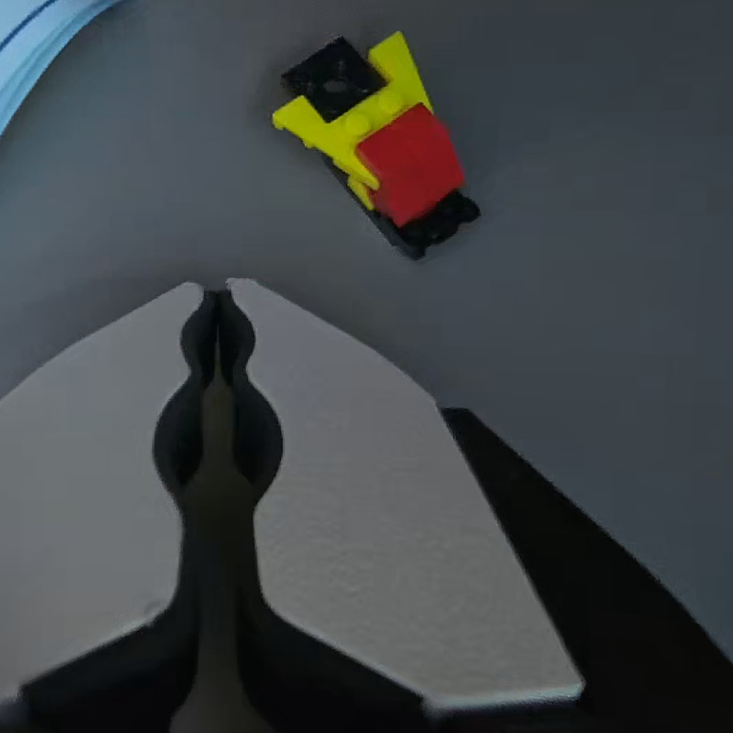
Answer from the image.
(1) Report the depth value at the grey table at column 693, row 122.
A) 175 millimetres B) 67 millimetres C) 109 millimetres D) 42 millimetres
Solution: A
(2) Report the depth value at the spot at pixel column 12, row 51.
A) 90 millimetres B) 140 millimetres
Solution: B
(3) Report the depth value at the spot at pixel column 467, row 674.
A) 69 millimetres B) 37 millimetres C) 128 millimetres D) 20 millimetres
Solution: A
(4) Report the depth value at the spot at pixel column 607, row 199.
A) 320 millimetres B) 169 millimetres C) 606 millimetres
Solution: B
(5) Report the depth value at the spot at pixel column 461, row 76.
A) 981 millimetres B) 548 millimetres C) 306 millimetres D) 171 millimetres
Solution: D
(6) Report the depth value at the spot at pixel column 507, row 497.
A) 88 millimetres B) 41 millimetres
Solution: A
